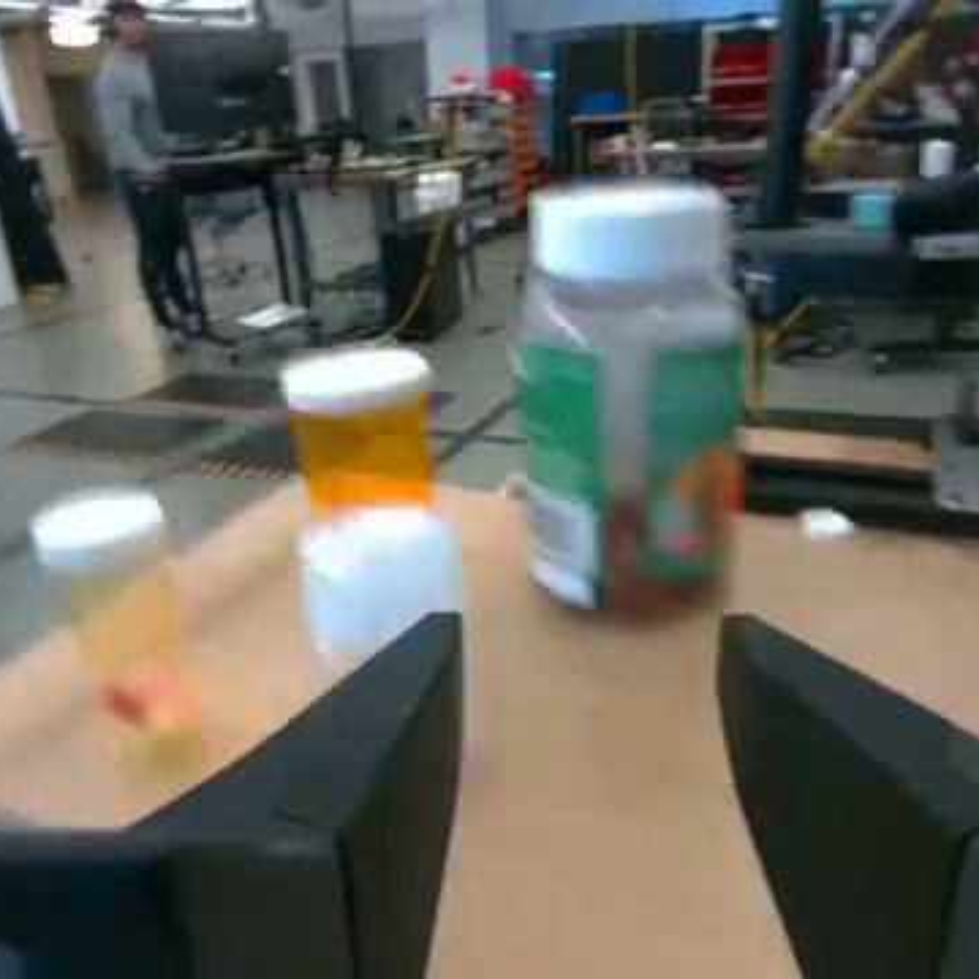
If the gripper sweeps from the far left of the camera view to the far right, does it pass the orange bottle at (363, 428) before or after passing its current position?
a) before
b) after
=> a)
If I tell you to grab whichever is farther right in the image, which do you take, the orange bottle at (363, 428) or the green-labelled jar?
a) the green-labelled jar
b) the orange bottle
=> a)
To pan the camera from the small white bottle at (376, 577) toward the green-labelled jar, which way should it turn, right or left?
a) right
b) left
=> a)
